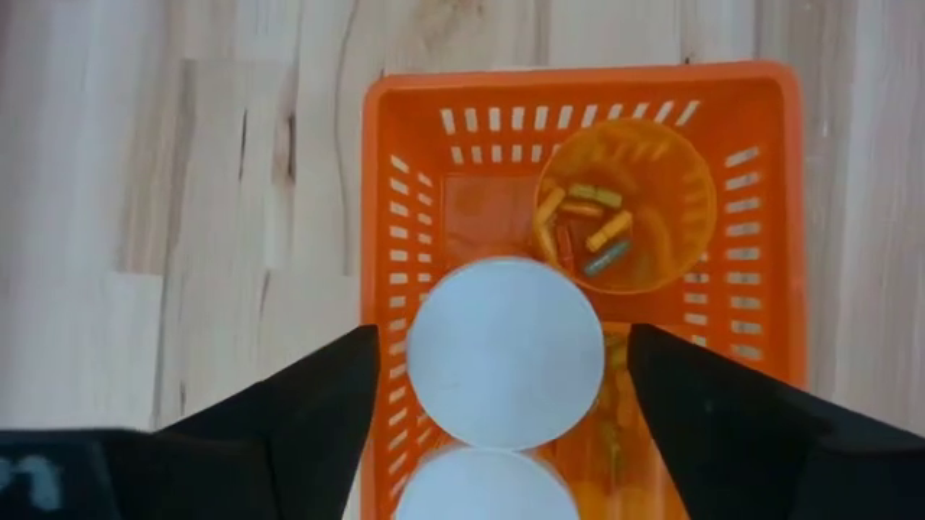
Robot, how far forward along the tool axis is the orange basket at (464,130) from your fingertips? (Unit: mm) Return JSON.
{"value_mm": 52}

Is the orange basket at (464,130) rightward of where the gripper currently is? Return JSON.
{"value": false}

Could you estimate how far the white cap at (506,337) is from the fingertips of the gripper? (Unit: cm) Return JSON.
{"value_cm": 0.6}

